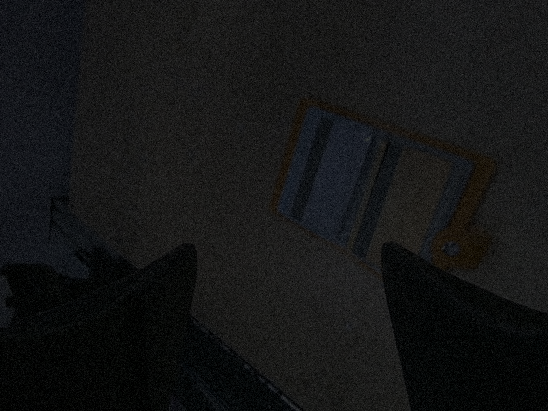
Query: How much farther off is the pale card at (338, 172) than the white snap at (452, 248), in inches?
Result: 2.7 in
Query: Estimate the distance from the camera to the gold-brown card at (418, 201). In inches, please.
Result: 9.4 in
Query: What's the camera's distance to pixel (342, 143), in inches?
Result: 11.0 in
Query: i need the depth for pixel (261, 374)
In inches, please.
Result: 14.4 in
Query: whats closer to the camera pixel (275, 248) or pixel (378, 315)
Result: pixel (378, 315)
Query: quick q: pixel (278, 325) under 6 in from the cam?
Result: no
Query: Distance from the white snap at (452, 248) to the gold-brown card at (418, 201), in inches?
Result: 1.6 in
